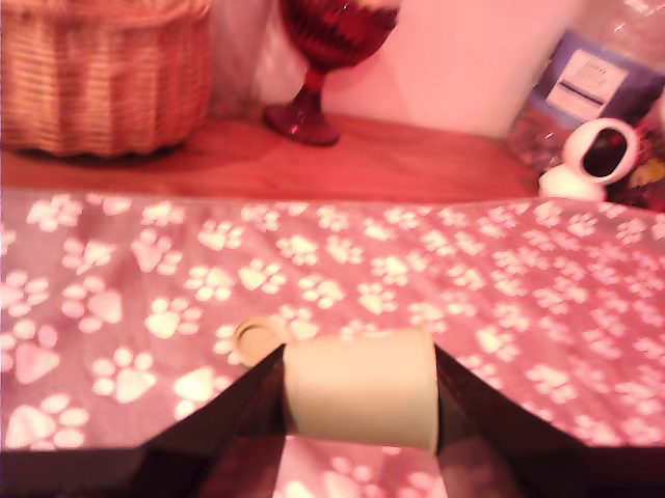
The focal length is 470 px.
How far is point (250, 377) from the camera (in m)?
0.107
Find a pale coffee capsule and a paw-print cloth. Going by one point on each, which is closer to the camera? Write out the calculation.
Pale coffee capsule: at (362, 389), depth ≈ 11.1 cm
Paw-print cloth: at (155, 260), depth ≈ 30.9 cm
Comparison: 11.1 < 30.9
Closer: pale coffee capsule
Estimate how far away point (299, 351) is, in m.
0.119
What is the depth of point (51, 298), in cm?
26.2
